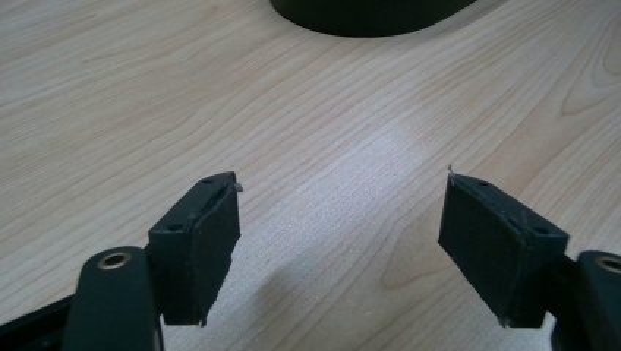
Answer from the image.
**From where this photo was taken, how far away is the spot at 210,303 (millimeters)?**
about 78 mm

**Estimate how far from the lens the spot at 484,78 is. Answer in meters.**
about 0.175 m

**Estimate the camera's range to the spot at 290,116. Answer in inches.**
about 6.6 in

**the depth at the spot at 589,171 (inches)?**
about 5.4 in

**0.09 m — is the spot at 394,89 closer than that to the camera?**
nope

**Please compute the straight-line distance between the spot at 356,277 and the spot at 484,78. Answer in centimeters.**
about 13.4 cm

